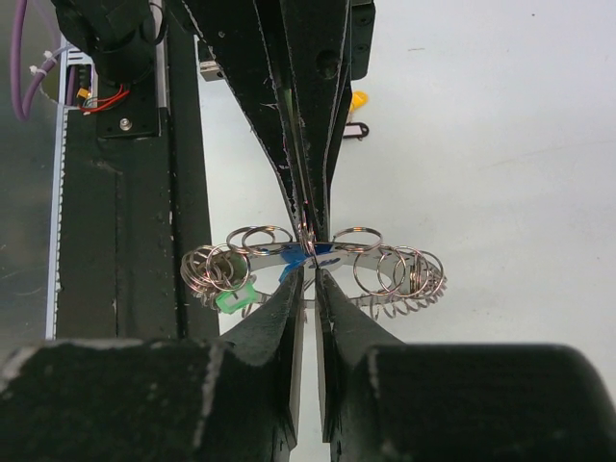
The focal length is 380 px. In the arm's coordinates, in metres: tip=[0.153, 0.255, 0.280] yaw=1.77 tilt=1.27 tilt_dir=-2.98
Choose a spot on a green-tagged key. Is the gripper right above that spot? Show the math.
Green-tagged key: pixel (229, 302)
Spot straight below the gripper: (284, 342)
Offset right in the image ≈ -0.037 m
Offset up in the image ≈ -0.001 m
Image right, in the arm's axes = (cos(yaw), sin(yaw)) = (cos(1.77), sin(1.77)) = (-0.198, 0.980)
Image up, in the arm's axes = (-sin(yaw), cos(yaw)) = (-0.980, -0.198)
Move = offset right × image right + offset up × image up = -0.037 × (-0.198, 0.980) + (-0.001) × (-0.980, -0.198) = (0.008, -0.036) m
Goal = tip + move = (0.153, 0.255) + (0.008, -0.036) = (0.161, 0.219) m
Distance to move = √(0.008² + (-0.036)²) = 0.037 m
Lined up (within 0.02 m)? 0.037 ≥ 0.02, so no
